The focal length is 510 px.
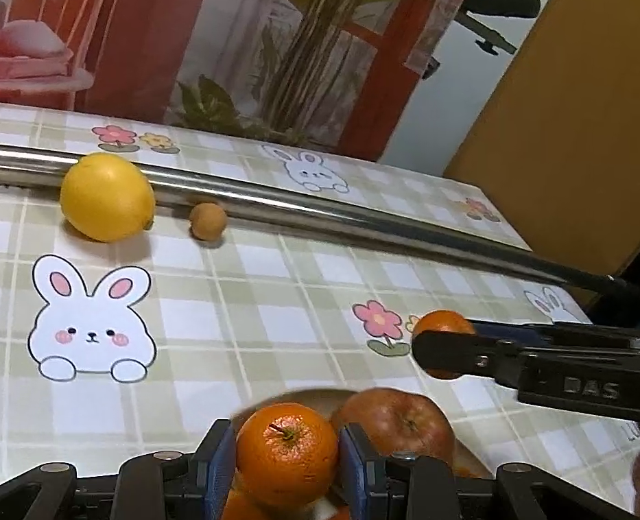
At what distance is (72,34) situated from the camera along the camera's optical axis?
1.760 feet

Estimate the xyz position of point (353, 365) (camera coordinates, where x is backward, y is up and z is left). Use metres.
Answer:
(-0.323, -0.067, -0.022)

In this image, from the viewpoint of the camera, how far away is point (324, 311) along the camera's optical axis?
0.35 meters

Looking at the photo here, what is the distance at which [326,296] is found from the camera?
367 millimetres

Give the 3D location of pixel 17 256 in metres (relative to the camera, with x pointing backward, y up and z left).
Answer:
(-0.266, 0.005, 0.179)

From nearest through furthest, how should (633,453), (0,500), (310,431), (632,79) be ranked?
1. (0,500)
2. (310,431)
3. (633,453)
4. (632,79)

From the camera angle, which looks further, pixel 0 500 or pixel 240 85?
pixel 240 85

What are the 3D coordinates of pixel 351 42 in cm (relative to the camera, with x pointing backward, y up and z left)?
(-70.8, 32.3, -5.0)

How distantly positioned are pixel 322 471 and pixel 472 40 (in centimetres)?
107.8

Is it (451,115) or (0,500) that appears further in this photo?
(451,115)

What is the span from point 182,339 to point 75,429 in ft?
0.28

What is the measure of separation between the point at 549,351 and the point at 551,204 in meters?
0.57

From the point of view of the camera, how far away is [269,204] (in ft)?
1.28

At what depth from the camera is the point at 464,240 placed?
49.0 cm

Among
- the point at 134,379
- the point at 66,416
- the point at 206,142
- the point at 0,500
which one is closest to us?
the point at 0,500

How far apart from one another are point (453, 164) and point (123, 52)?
501mm

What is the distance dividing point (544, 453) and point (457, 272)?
20.2cm

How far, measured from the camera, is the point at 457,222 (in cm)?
58.5

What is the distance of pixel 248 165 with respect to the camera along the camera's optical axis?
1.566 feet

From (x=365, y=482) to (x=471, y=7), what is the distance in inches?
41.33

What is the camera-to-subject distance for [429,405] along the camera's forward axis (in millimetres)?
232

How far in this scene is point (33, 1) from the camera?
0.48m

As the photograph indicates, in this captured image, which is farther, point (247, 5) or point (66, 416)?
point (247, 5)
